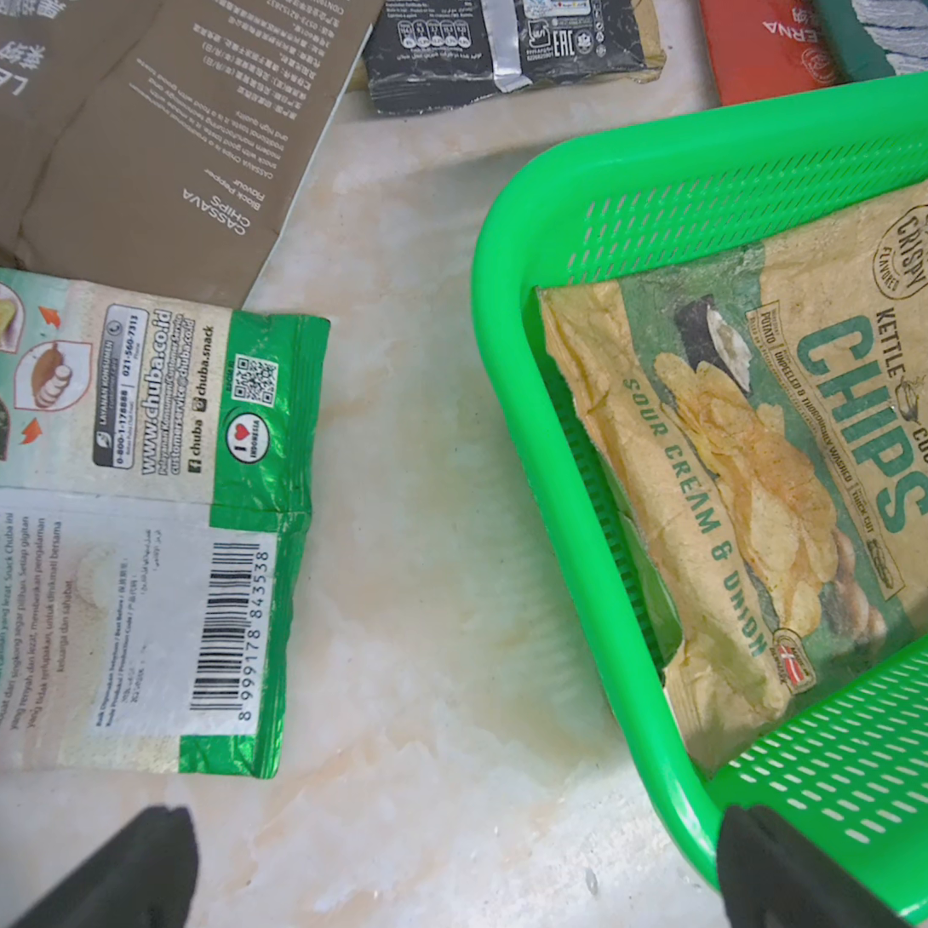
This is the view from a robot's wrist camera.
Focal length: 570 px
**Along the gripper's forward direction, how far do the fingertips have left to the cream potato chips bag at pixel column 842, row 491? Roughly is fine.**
7 in.

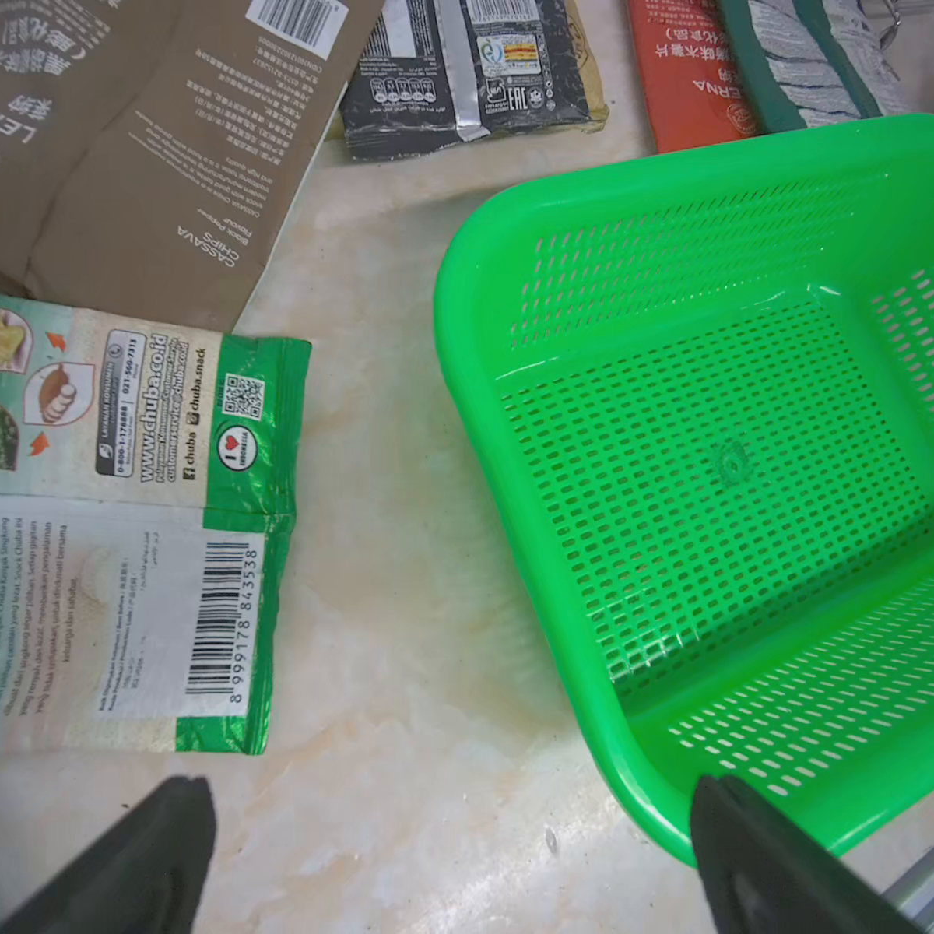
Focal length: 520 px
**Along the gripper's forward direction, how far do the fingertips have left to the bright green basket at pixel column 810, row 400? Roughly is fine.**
10 in.

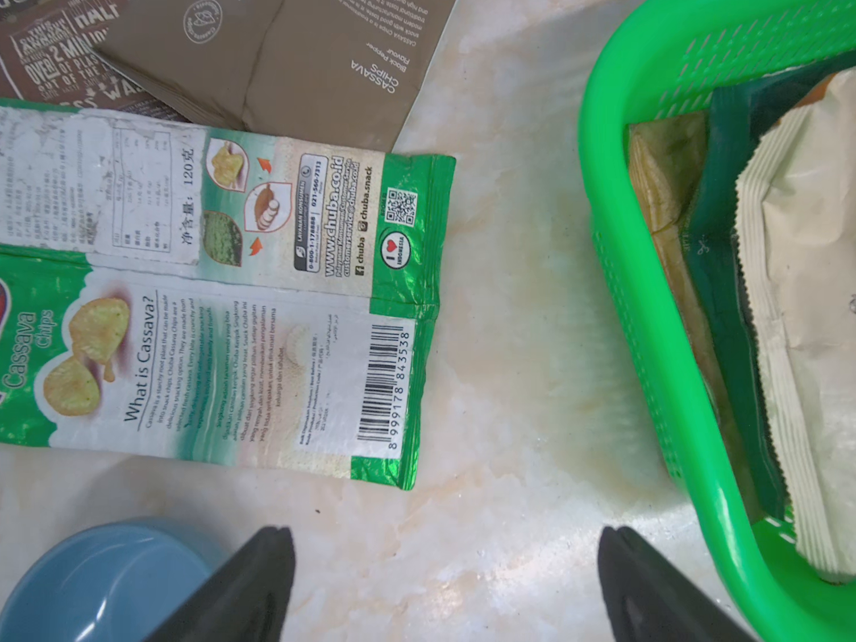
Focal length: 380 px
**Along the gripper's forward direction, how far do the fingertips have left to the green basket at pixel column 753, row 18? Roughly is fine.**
5 in.

